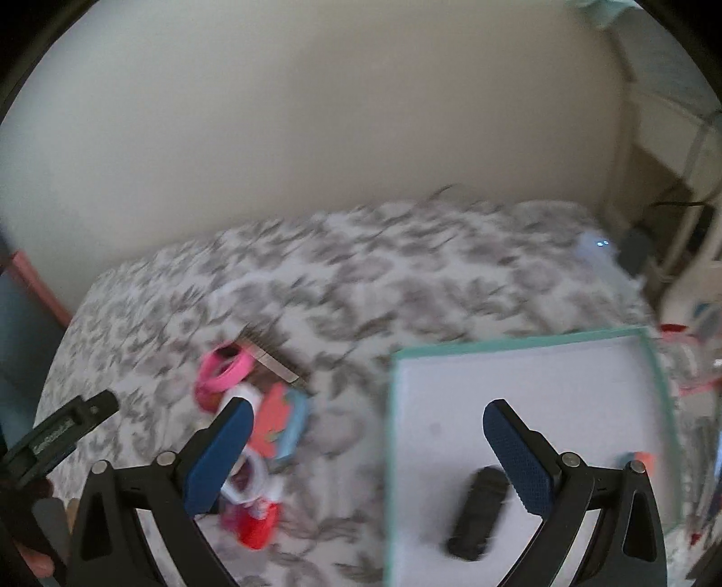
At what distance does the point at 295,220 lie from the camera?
43.6cm

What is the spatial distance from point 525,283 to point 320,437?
272mm

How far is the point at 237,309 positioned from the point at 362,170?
11.55 inches

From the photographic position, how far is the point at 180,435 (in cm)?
23.6

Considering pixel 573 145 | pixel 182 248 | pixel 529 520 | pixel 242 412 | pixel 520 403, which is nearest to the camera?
pixel 242 412

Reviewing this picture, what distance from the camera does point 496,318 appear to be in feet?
0.865

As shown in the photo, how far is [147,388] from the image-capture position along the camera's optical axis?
280 mm

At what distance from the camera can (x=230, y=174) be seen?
1.353 feet

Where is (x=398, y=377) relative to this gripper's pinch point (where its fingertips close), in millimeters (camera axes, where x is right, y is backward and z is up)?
(25, -93, -12)

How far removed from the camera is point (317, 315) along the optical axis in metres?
0.304

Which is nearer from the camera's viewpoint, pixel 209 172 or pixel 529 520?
pixel 529 520

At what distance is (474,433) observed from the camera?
19.9 centimetres

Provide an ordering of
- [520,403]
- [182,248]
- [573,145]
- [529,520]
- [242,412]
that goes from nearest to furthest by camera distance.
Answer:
[242,412] < [529,520] < [520,403] < [573,145] < [182,248]

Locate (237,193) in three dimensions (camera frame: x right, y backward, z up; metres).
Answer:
(-0.240, -0.440, 0.233)

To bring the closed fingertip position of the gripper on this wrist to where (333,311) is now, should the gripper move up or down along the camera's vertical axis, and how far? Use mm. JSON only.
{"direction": "up", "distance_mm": 44}

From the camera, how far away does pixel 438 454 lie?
19.5 cm

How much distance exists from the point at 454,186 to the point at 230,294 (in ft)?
1.285

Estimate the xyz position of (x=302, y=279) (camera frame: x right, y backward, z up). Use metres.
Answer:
(-0.080, -0.342, 0.048)

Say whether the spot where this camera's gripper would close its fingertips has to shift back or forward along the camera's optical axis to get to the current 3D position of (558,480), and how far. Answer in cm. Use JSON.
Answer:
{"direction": "back", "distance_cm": 7.5}

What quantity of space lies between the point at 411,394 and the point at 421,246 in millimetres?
196

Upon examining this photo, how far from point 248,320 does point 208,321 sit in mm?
70

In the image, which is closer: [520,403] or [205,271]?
[520,403]

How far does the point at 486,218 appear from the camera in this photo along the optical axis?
36.2cm

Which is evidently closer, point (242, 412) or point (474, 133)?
point (242, 412)

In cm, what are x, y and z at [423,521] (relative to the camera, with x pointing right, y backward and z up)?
(4.3, -16.5, -15.2)

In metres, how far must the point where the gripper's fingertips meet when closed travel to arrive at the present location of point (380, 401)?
0.112

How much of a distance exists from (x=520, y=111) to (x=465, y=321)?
14.36 inches
